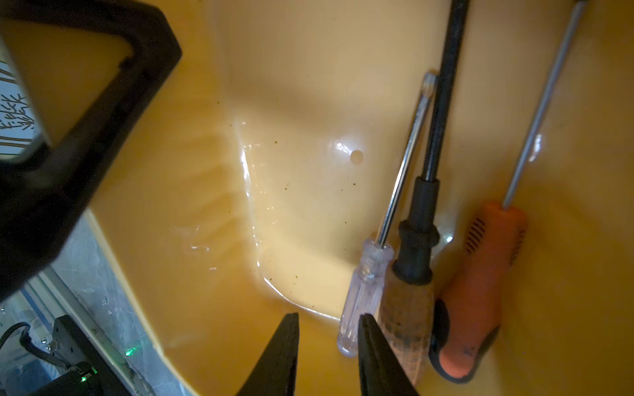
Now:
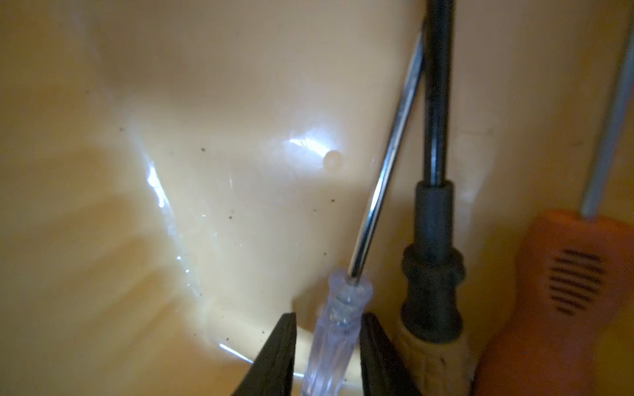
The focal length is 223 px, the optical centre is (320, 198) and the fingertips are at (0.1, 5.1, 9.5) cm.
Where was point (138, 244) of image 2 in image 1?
[227, 199]
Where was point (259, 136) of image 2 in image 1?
[312, 137]
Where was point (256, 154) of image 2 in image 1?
[308, 149]
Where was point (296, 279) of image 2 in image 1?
[324, 238]
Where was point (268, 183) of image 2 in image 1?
[313, 168]
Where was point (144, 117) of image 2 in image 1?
[244, 119]
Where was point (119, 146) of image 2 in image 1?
[227, 135]
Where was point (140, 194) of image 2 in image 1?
[234, 166]
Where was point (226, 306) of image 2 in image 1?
[274, 253]
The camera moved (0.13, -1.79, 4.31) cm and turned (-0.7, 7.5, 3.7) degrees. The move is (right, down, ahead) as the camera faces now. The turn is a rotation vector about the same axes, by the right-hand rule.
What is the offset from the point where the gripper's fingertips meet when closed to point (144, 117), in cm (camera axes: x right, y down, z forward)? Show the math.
In image 1: (244, 119)
Lens distortion: small
Corrected for the turn = (244, 119) rotated by (0.7, -7.5, -3.7) degrees = (204, 118)
Shift in x = 204 - 144 = 60 px
Pixels from centre = 204 - 320 = -116 px
Depth = (focal length · move right - pixels from centre · move ahead) / shift = (223 · 0.13 - (-116) · 4.31) / 60 = (28.99 - (-499.96)) / 60 = 528.95 / 60 = 8.8 cm
Right of the camera ≈ -7.0 cm
Down from the camera ≈ -3.0 cm
From the fingertips = (right, down, depth) - fingertips = (-7.0, -3.0, 8.8) - (0.1, 5.1, 9.5) = (-7.1, -8.1, -0.7) cm
Between the fingers? no
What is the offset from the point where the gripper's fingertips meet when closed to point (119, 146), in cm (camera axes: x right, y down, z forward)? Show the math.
In image 1: (227, 135)
Lens distortion: small
Corrected for the turn = (227, 135) rotated by (0.7, -7.5, -3.7) degrees = (186, 135)
Shift in x = 186 - 119 = 67 px
Pixels from centre = 186 - 320 = -134 px
Depth = (focal length · move right - pixels from centre · move ahead) / shift = (223 · 0.13 - (-134) · 4.31) / 67 = (28.99 - (-577.54)) / 67 = 606.53 / 67 = 9.1 cm
Right of the camera = (x - centre x) · depth / focal length = (119 - 320) · 9.1 / 223 = -8.2 cm
Down from the camera = (y - centre y) · depth / focal length = (146 - 198) · 9.1 / 223 = -2.1 cm
From the fingertips = (right, down, depth) - fingertips = (-8.2, -2.1, 9.1) - (0.1, 5.1, 9.5) = (-8.3, -7.2, -0.4) cm
Between the fingers? no
